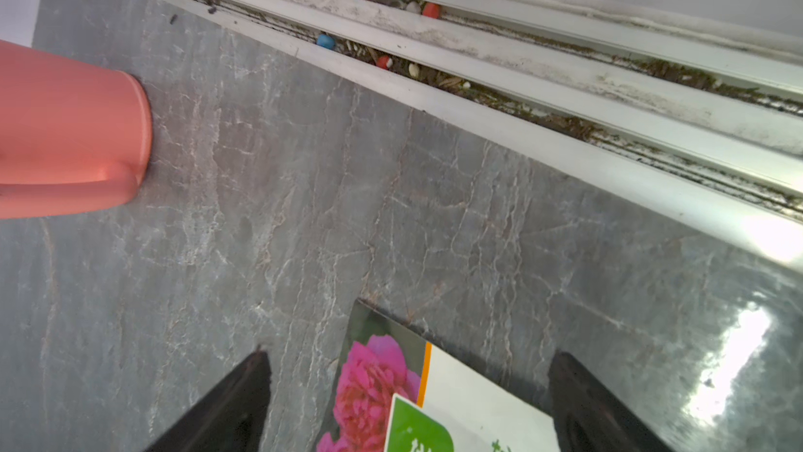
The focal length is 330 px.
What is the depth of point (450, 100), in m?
0.140
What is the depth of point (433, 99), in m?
0.143
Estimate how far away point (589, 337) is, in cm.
11.6
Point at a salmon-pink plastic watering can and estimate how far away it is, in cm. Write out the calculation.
Position in the image: (42, 120)
Endpoints: (44, 53), (44, 215)
Size in the image = 215 - 53 = 162 px
Actual size ≈ 9.1 cm
Depth = focal length × actual size / size in the image = 330 × 9.1 / 162 = 18.5 cm
